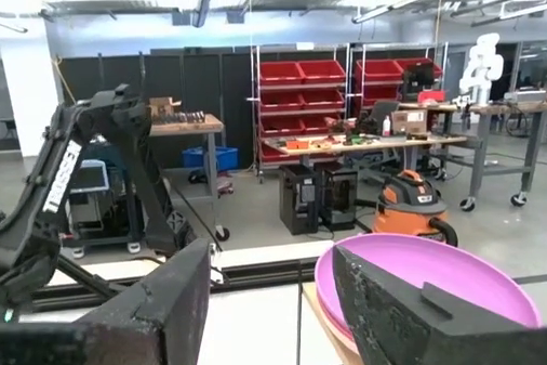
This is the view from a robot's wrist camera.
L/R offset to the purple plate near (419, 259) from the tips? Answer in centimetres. right 22.1
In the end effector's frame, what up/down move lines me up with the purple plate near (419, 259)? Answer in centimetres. down 17.6
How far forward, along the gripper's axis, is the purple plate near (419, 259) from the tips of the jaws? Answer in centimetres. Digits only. 27.7
